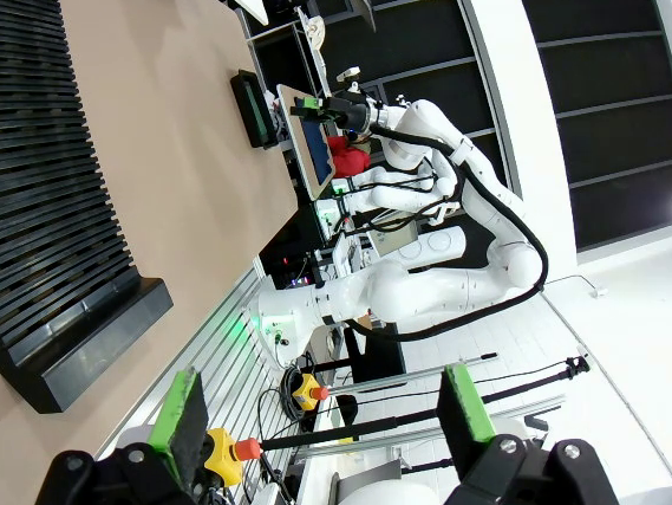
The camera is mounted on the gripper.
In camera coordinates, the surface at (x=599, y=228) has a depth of 504cm.
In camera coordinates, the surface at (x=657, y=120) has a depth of 440cm.
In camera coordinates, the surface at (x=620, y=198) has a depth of 486cm.
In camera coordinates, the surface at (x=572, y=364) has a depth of 70cm.
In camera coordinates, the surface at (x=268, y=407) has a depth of 98cm.
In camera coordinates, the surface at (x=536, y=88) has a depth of 429cm.
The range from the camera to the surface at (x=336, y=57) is 465cm.
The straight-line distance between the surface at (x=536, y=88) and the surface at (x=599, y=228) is 214cm.
